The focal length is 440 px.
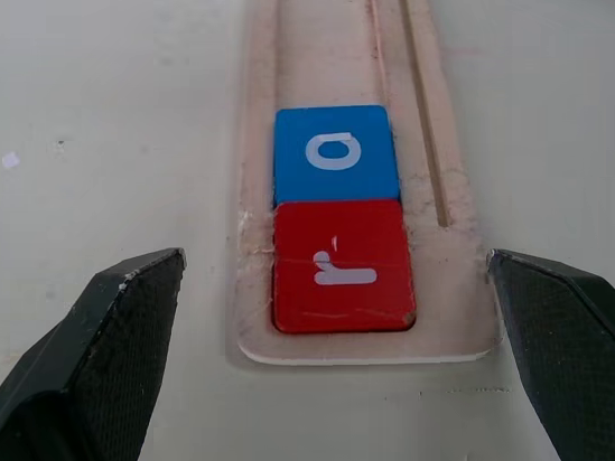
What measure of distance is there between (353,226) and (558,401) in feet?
0.177

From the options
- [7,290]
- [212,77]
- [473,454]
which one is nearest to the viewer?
[473,454]

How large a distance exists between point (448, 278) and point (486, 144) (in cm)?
4.3

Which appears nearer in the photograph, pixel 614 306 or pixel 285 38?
pixel 614 306

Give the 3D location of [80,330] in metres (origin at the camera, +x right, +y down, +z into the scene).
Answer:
(-0.034, 0.015, 0.064)

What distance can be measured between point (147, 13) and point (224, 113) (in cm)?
6.1

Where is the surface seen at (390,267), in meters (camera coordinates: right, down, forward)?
(0.019, 0.009, 0.103)

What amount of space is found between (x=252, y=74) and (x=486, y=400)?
0.379 ft

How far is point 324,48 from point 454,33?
0.043m

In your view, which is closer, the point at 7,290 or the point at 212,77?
the point at 7,290

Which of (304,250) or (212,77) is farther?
(212,77)

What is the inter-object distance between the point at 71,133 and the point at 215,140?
0.153ft

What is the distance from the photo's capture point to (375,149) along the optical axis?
116mm

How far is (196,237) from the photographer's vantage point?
11.6cm

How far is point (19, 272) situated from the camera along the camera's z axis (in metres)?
0.113

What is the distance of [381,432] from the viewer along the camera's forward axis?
9.3 centimetres

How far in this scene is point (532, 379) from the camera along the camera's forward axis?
0.085 meters

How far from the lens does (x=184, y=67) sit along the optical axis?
0.147 metres

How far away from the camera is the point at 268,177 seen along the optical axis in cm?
12.2

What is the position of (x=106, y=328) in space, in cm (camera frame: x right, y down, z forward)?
(-3.0, 1.5, 6.5)

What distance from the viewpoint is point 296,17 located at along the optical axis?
157 mm

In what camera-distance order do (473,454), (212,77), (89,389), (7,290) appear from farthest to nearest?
1. (212,77)
2. (7,290)
3. (473,454)
4. (89,389)

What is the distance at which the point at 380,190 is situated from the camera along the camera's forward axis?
111 millimetres
